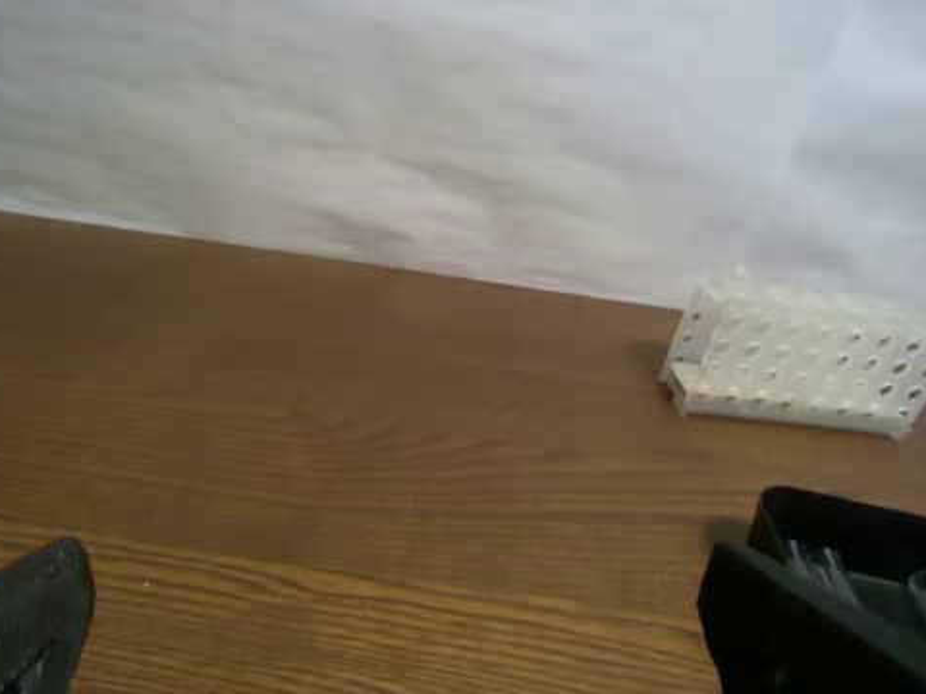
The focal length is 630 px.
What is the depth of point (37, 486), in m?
0.327
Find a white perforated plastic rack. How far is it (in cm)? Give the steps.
Position in the image: (793, 355)
Opposite edges: (802, 422), (817, 292)
Size in pixels = √((817 − 802)² + (422 − 292)²) = 131 px
Physical size ≈ 9.7 cm
Depth = focal length × physical size / size in pixels = 630 × 9.7 / 131 = 46.6 cm
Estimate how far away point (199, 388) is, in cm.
41.6
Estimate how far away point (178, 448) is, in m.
0.366
